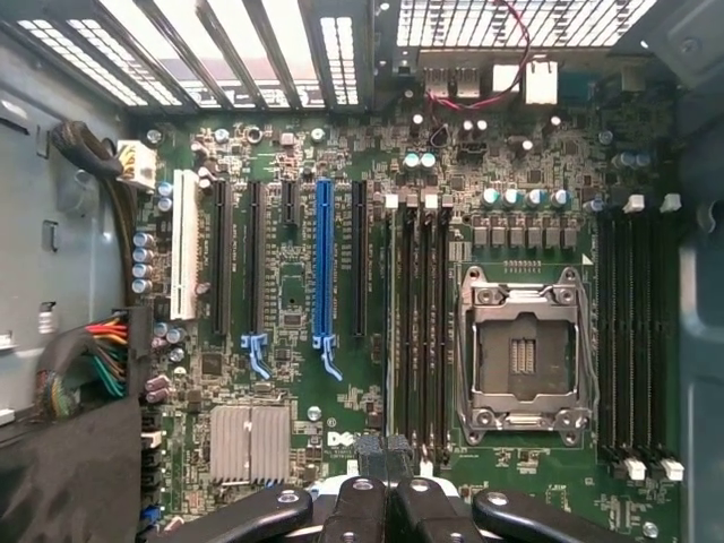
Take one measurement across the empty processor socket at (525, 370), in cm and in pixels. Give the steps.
True size ≈ 8.5 cm
Edge pixels: (524, 431), (528, 284)
Size in pixels = √((528 − 524)² + (431 − 284)²) = 147 px
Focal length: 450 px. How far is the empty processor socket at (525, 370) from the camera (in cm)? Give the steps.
Distance from the camera = focal length × true size ÷ size in pixels = 450 × 8.5 ÷ 147 = 26.0 cm
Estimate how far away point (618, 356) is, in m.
0.26
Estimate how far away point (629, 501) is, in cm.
25.7
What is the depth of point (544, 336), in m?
0.26
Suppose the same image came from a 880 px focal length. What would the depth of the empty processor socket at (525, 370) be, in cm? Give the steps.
Distance from the camera = focal length × true size ÷ size in pixels = 880 × 8.5 ÷ 147 = 50.9 cm
